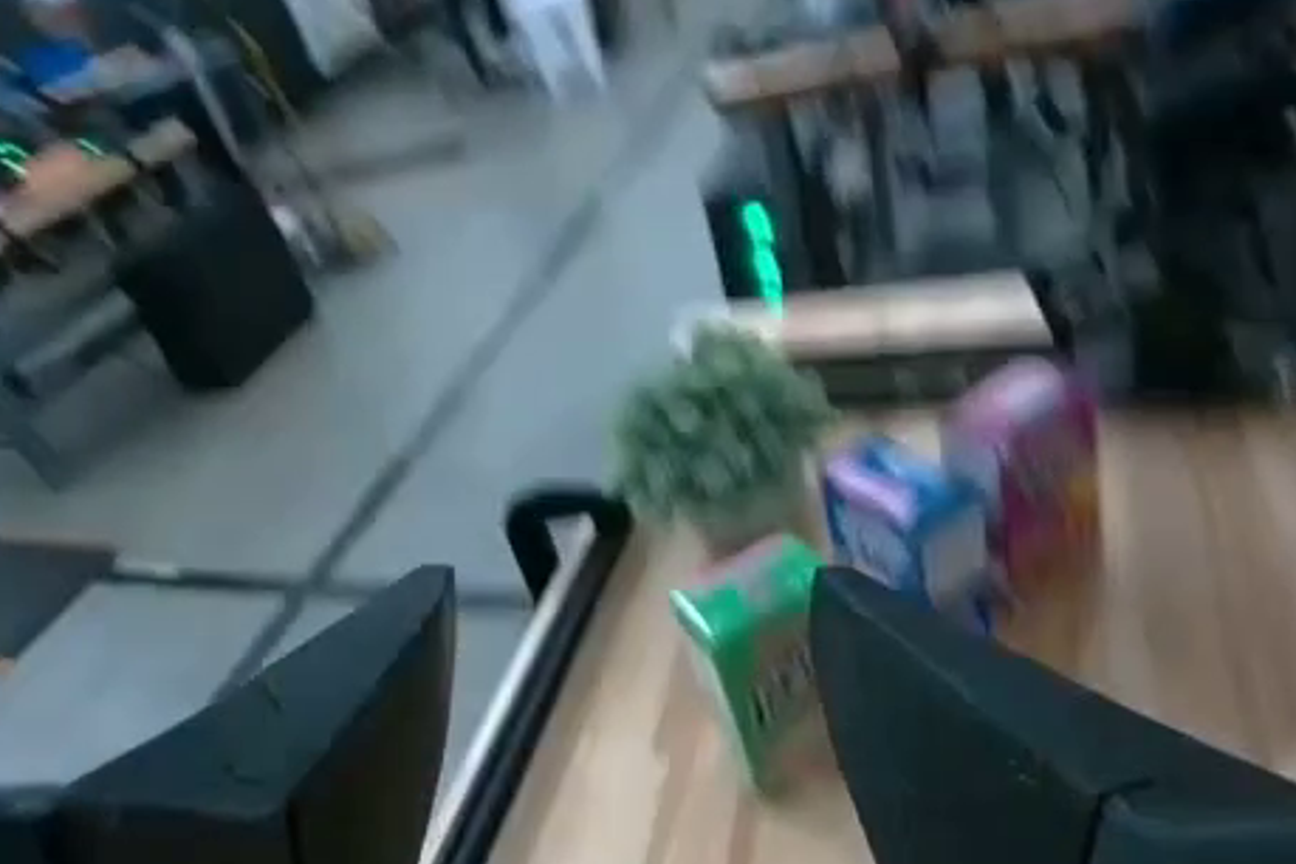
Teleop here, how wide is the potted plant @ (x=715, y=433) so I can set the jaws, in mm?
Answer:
The true width of the potted plant @ (x=715, y=433) is 117 millimetres.
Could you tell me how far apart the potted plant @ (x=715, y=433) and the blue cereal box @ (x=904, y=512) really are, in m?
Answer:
Measured in 3D, the distance from the potted plant @ (x=715, y=433) to the blue cereal box @ (x=904, y=512) is 0.154 metres.
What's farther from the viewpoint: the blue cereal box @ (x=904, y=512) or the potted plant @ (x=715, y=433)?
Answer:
Between the potted plant @ (x=715, y=433) and the blue cereal box @ (x=904, y=512), the one that lies farther from the camera is the potted plant.
